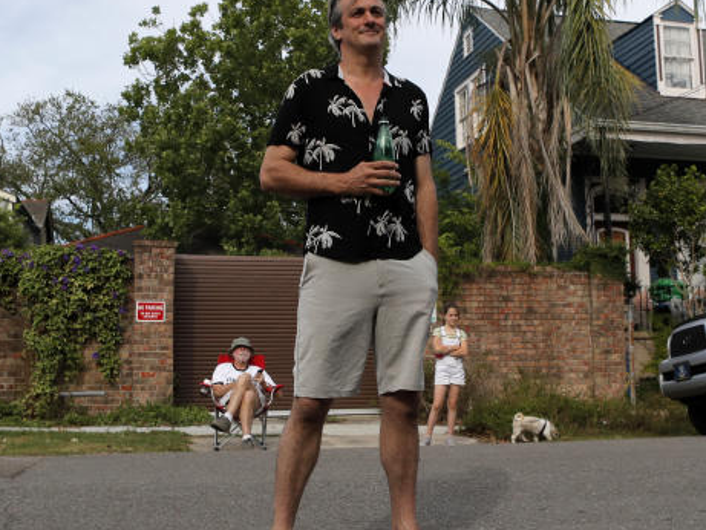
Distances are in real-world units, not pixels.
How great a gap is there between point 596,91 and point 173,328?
6640 mm

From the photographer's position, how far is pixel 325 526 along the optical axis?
388 centimetres

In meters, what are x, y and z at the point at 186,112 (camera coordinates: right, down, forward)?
(-4.07, -3.74, 23.70)

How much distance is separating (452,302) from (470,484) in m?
8.22

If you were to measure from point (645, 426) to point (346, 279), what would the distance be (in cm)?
883

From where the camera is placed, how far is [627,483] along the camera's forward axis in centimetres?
515

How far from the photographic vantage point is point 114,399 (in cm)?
1259

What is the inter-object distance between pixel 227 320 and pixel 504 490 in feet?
29.2

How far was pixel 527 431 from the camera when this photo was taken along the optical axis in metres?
10.1

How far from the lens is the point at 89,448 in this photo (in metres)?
8.53

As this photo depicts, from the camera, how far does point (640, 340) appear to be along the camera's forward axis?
15.6 meters

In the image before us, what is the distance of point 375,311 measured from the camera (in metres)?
3.18

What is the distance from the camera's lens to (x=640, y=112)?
17.1m

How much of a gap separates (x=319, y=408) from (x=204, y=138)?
2027cm

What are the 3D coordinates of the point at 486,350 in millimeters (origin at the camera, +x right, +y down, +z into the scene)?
(1866, 1185, 13424)

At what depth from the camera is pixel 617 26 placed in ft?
71.5

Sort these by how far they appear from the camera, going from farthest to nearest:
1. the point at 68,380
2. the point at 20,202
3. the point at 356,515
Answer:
the point at 20,202
the point at 68,380
the point at 356,515

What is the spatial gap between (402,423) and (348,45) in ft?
4.35

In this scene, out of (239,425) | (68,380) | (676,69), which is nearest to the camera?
(239,425)

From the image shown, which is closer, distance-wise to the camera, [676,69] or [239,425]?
[239,425]

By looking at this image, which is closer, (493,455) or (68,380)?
(493,455)

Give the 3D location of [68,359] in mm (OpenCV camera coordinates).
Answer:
(-3632, 1198, 12559)

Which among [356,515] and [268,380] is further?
[268,380]
